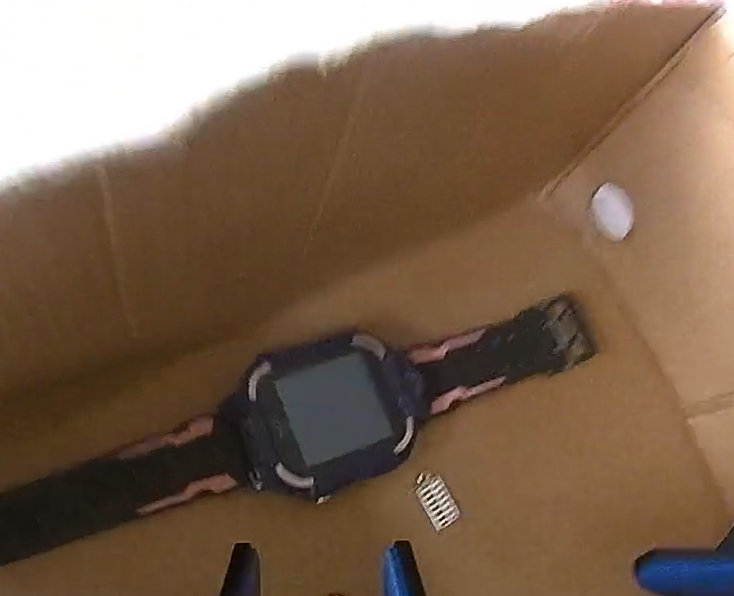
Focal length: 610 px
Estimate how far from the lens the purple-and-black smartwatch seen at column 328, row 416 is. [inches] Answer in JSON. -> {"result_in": 5.8}
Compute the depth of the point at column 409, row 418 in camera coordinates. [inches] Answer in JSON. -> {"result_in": 6.2}
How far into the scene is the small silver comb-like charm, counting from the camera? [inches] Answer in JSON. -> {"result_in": 6.5}
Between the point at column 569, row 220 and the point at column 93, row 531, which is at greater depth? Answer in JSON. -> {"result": "point at column 569, row 220"}
